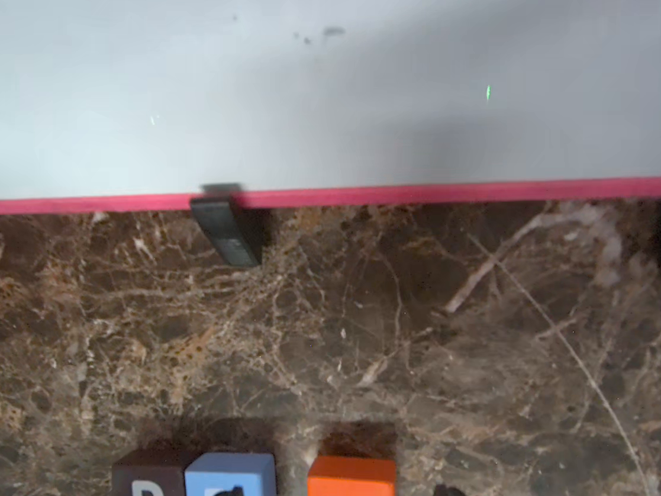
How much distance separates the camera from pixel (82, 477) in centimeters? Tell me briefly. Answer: Pixel (82, 477) sits 16 centimeters from the camera.
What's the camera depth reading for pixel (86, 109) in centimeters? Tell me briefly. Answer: The depth at pixel (86, 109) is 11 centimeters.
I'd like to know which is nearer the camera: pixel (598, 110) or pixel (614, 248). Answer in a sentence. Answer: Comparing how far pixel (598, 110) and pixel (614, 248) are from the camera, the nearer is pixel (598, 110).
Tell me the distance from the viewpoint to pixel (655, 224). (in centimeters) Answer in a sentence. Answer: Seen from the camera, pixel (655, 224) lies at a depth of 13 centimeters.
